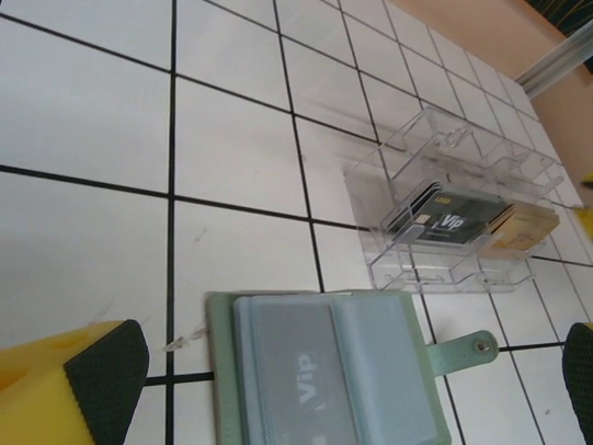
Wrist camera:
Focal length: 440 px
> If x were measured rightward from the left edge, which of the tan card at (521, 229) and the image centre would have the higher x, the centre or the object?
the object
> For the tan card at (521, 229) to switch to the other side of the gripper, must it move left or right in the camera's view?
left
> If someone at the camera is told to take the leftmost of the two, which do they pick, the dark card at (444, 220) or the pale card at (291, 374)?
the pale card
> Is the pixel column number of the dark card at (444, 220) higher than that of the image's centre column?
yes
